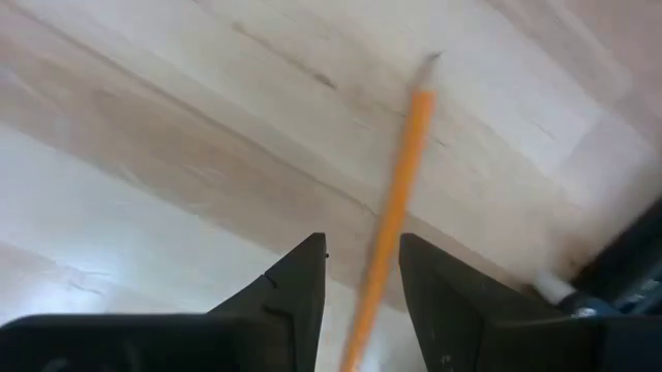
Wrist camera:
camera depth of the orange pencil at 393,223: 13.7cm
more distant: the small white fitting at 554,284 or point 291,207: the small white fitting at 554,284
camera depth of point 300,279: 7.2cm
distance from camera to point 186,148: 11.4cm
point 343,130 depth (from camera): 11.8cm
point 121,51 depth estimate: 9.9cm
viewer distance to point 117,114: 10.6cm
est. distance the orange pencil at 393,223 to the small white fitting at 554,284: 8.7cm
